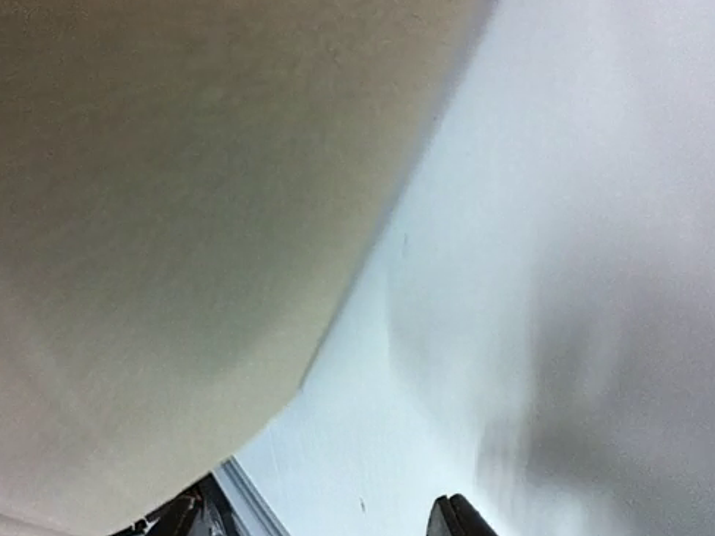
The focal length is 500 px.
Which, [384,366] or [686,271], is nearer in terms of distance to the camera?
[686,271]

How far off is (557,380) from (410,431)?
0.06 m

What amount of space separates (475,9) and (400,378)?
8.9 cm

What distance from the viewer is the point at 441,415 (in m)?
0.12

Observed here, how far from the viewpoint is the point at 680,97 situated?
0.176 feet

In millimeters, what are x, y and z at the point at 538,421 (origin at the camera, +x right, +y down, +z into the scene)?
(35, 29, 89)

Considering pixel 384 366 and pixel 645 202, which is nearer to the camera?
pixel 645 202

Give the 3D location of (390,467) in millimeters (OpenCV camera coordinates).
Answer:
(10, 60, 143)

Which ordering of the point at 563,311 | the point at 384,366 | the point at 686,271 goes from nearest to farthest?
the point at 686,271 < the point at 563,311 < the point at 384,366

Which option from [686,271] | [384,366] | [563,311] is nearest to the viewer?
[686,271]

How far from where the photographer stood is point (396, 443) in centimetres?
13.7

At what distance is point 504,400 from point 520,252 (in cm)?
3.1

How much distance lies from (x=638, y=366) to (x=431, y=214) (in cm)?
5.1

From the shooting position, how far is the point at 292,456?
0.22 metres

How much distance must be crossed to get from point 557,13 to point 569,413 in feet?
0.22

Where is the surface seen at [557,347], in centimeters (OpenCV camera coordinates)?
(3.5, 1.4, 8.2)

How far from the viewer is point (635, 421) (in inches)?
2.75

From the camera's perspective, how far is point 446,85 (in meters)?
0.09

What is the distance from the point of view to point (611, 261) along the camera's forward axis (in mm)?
69

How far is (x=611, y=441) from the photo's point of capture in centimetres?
7.4

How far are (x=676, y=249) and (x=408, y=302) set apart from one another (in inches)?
2.62

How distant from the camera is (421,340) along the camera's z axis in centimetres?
11.6

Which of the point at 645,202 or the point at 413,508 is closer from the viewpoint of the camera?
the point at 645,202
